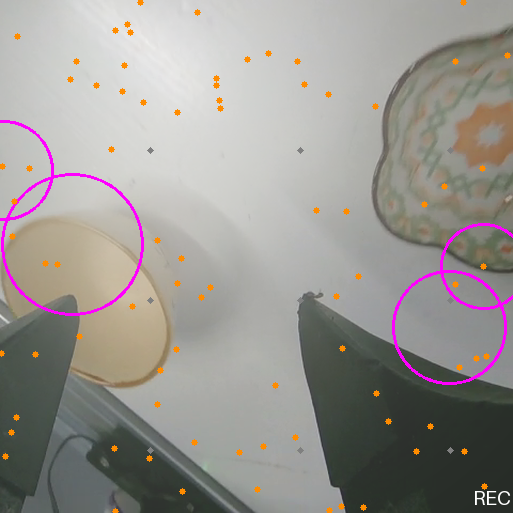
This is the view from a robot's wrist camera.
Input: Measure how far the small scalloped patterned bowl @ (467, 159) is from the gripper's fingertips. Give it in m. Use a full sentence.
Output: The gap from the gripper tips to the small scalloped patterned bowl @ (467, 159) is around 0.150 meters.
